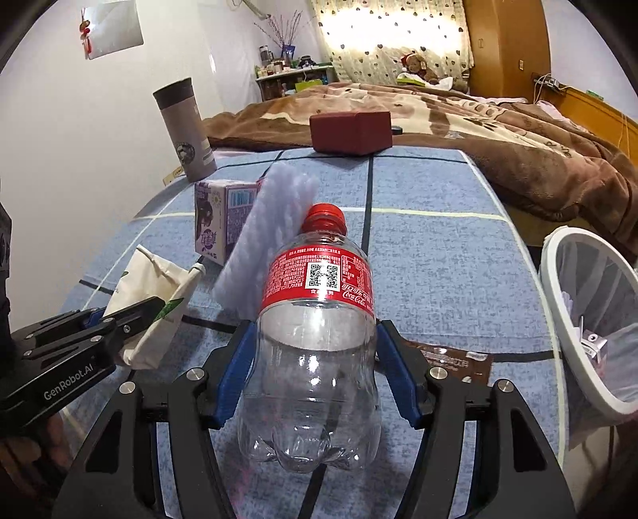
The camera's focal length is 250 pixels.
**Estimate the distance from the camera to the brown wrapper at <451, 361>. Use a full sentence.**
In camera coordinates, the brown wrapper at <451, 361> has a depth of 12.0 centimeters.

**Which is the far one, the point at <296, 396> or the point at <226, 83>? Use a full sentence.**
Looking at the point at <296, 396> and the point at <226, 83>, the one further back is the point at <226, 83>.

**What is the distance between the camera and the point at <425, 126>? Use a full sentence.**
The z-distance from the camera to the point at <425, 126> is 62.0 centimeters.

